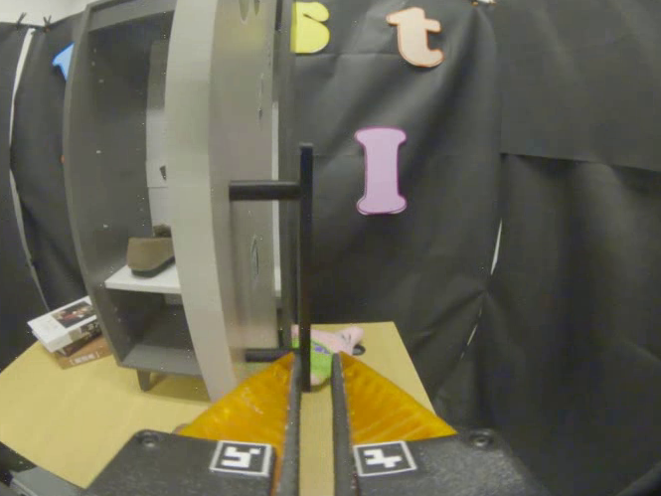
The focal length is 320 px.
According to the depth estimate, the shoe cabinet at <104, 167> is 51.4 cm from the camera.
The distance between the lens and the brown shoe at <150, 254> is 54.3 cm.
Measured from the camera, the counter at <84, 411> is 49.4 cm away.
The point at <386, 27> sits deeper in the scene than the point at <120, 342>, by 22.2 cm.
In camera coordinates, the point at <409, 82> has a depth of 88.5 cm.
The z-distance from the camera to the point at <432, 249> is 109.4 cm.
